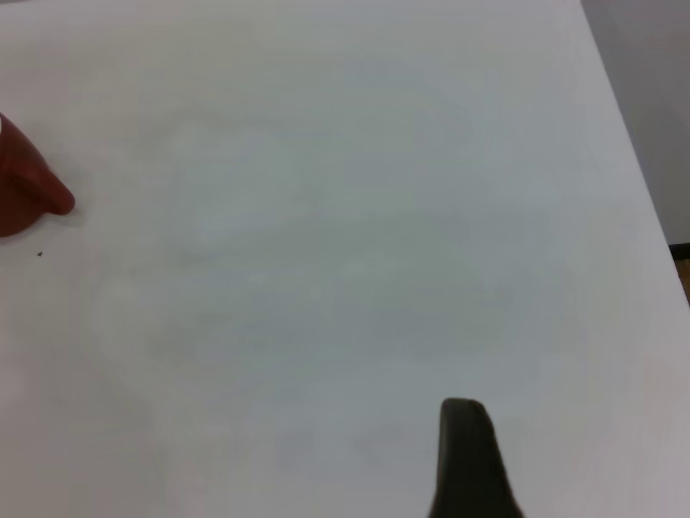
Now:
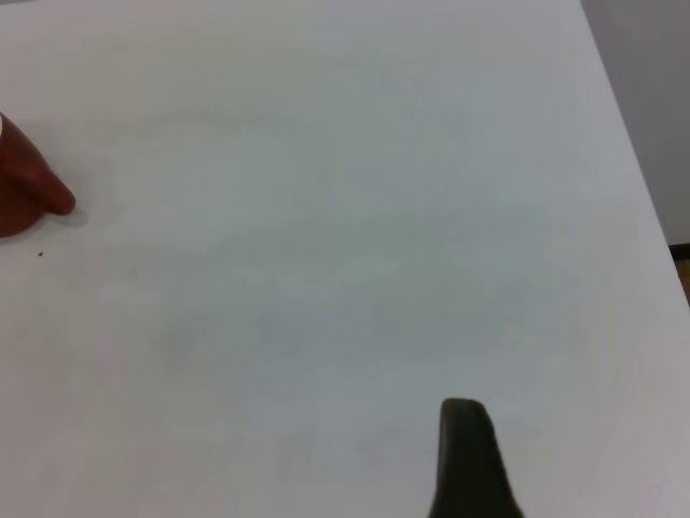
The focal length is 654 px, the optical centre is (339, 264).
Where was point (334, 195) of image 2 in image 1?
[333, 195]
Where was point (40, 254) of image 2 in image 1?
[39, 253]
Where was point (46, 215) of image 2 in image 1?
[46, 214]
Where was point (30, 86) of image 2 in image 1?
[29, 86]
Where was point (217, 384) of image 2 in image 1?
[216, 384]
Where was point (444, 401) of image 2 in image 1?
[444, 401]
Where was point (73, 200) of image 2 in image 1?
[73, 199]
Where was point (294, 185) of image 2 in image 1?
[293, 184]
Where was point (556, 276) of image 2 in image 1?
[556, 276]
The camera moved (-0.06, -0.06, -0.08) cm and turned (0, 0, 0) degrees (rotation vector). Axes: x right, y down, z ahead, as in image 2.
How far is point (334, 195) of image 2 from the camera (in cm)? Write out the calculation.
Same point in image 1: (333, 195)
Lens distortion: small
Without the rotation = (333, 195) rotated by (0, 0, 0) degrees = (333, 195)
Parallax in x = 333 - 334 = -1 px, too small to triangulate
Depth: about 57.2 cm
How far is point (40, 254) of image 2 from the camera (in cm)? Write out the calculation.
Same point in image 1: (39, 253)
Lens distortion: small
Without the rotation = (39, 253) rotated by (0, 0, 0) degrees = (39, 253)
Parallax in x = 39 - 40 = -1 px, too small to triangulate
Depth: about 55.9 cm
